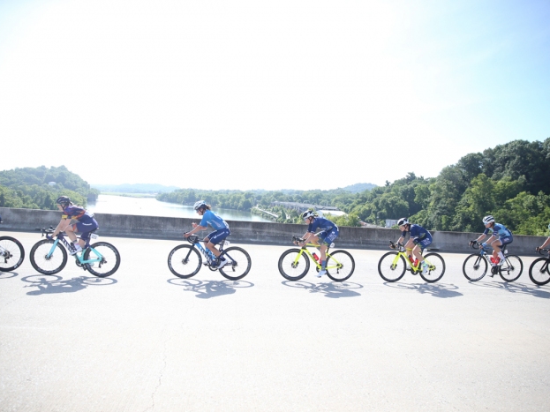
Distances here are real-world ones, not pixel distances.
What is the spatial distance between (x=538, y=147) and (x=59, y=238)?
84.7 metres

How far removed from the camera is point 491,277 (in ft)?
33.4

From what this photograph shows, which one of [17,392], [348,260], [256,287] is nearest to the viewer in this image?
[17,392]

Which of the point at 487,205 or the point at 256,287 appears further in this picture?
the point at 487,205

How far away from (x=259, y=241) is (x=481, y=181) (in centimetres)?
6212

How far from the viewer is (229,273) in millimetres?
8142

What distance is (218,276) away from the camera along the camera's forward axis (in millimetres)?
8335

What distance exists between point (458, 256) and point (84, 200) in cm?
3582

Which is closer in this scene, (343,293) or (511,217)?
(343,293)

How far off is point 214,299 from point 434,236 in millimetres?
12729

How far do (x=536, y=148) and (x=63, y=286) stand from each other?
84024mm

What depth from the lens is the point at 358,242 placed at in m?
15.5

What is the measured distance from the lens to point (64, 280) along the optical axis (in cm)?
702

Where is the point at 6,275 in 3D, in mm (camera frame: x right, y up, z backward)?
(-5478, -1423, -6995)

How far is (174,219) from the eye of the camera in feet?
47.1

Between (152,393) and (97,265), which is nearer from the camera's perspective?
(152,393)

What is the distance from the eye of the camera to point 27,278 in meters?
6.92

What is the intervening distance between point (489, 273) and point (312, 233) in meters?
6.17

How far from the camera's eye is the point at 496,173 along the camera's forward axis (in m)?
73.6

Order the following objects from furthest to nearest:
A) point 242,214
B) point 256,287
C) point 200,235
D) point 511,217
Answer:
point 242,214 > point 511,217 > point 200,235 > point 256,287

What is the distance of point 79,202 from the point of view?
3144 centimetres

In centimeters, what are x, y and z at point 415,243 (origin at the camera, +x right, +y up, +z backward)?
(366, -97, -901)

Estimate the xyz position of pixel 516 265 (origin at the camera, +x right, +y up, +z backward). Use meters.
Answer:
(7.05, -1.75, -10.09)
